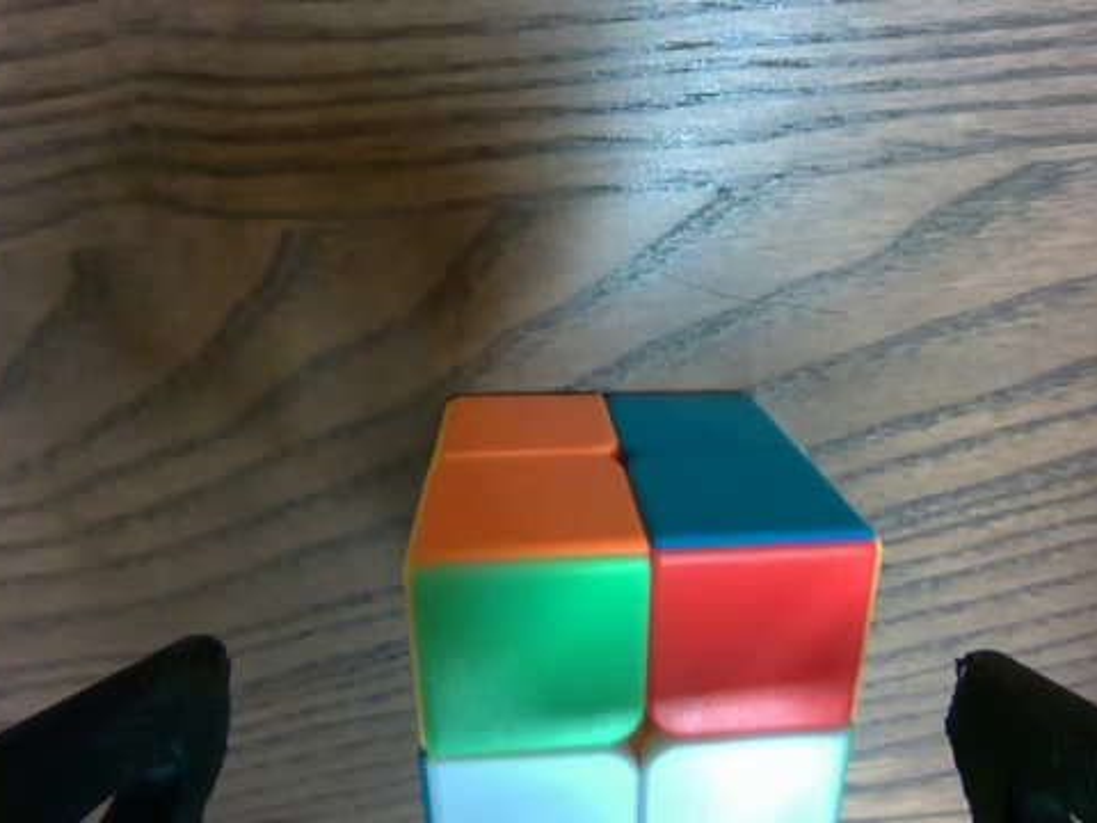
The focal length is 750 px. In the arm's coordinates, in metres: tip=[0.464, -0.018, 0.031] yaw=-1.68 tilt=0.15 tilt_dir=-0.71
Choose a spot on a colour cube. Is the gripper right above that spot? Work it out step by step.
Colour cube: pixel (641, 568)
Spot straight below the gripper: (588, 676)
Error right in the picture ≈ 0.005 m
Error up in the picture ≈ 0.023 m
Picture right, in the arm's axes = (cos(yaw), sin(yaw)) = (cos(-1.68), sin(-1.68)) = (-0.109, -0.994)
Picture up, in the arm's axes = (-sin(yaw), cos(yaw)) = (0.994, -0.109)
Move = error right · picture right + error up · picture up = 0.005 · (-0.109, -0.994) + 0.023 · (0.994, -0.109) = (0.022, -0.007) m
Target = tip + move = (0.464, -0.018) + (0.022, -0.007) = (0.486, -0.025) m
Length of the move = √(0.022² + (-0.007)²) = 0.023 m
Lined up (within 0.02 m)? 0.023 ≥ 0.02, so no
